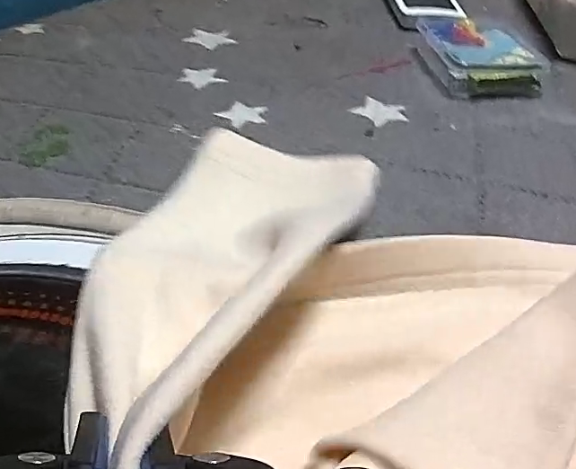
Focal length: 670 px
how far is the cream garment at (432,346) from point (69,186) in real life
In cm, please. 17.2 cm.
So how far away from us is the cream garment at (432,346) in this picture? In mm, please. 217 mm.
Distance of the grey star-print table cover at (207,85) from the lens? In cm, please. 35.4 cm.
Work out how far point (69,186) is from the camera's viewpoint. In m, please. 0.287 m.
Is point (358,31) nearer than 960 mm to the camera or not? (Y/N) Y.
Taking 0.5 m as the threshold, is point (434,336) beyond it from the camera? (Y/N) N.
